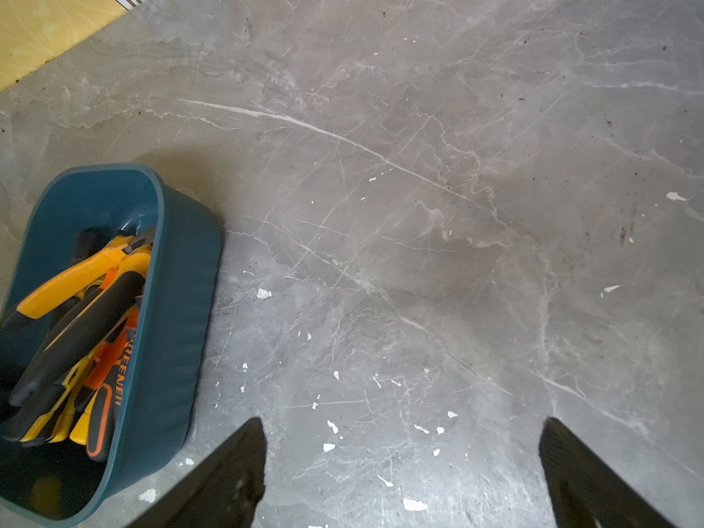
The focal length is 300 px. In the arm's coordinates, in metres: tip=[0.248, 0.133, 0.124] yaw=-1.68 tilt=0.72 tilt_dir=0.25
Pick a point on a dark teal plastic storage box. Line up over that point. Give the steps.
Dark teal plastic storage box: at (104, 196)
Going straight down, the gripper lands at: (447, 379)
Gap right in the image ≈ -0.320 m
Gap up in the image ≈ 0.145 m
Image right, in the arm's axes = (cos(yaw), sin(yaw)) = (cos(-1.68), sin(-1.68)) = (-0.109, -0.994)
Image up, in the arm's axes = (-sin(yaw), cos(yaw)) = (0.994, -0.109)
Move = gap right × image right + gap up × image up = -0.320 × (-0.109, -0.994) + 0.145 × (0.994, -0.109) = (0.179, 0.302) m
New position = tip + move = (0.248, 0.133) + (0.179, 0.302) = (0.427, 0.435) m
Length of the move = √(0.179² + 0.302²) = 0.351 m
Lined up before moving (within 0.02 m)? 0.351 ≥ 0.02, so no
